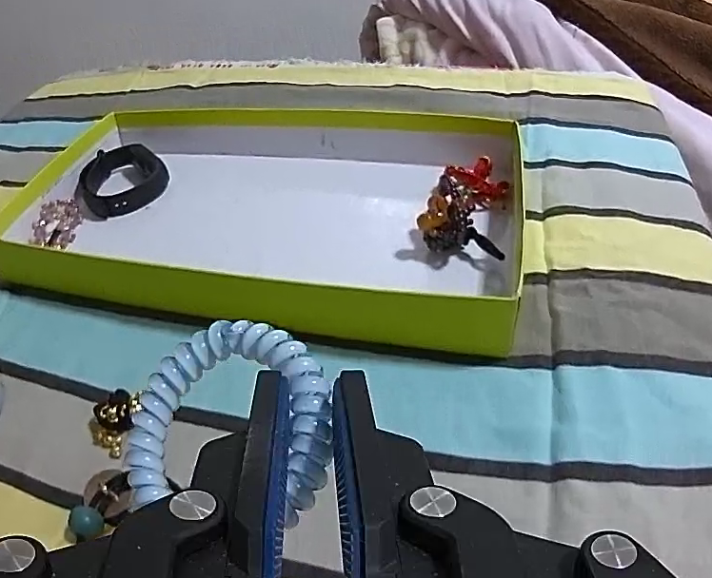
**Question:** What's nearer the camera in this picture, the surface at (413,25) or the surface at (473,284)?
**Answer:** The surface at (473,284)

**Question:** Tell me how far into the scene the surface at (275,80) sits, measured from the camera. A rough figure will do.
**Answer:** 46 centimetres

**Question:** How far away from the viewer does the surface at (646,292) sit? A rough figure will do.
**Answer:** 25 centimetres

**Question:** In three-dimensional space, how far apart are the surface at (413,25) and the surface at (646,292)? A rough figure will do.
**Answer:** 56 centimetres

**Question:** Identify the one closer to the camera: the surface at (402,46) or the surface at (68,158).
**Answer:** The surface at (68,158)

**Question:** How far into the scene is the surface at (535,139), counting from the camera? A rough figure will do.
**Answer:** 36 centimetres

